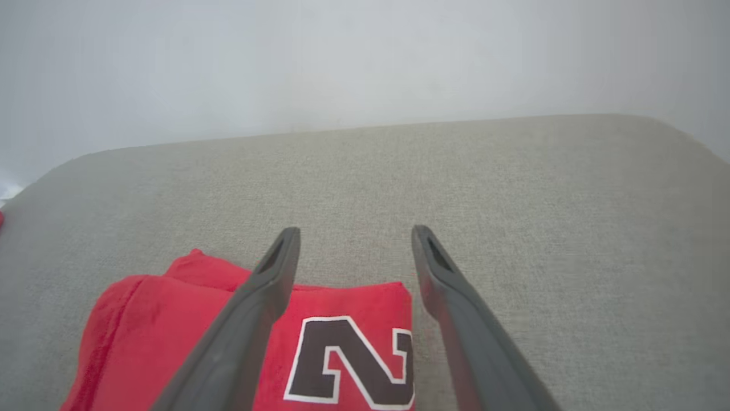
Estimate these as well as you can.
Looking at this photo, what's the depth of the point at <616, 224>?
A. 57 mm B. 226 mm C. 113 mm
B
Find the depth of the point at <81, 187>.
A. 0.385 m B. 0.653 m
A
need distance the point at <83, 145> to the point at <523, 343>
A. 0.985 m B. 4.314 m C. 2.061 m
A
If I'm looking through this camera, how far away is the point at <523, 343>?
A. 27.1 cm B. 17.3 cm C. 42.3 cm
B
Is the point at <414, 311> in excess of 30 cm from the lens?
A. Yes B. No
B
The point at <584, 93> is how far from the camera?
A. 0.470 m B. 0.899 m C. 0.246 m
A
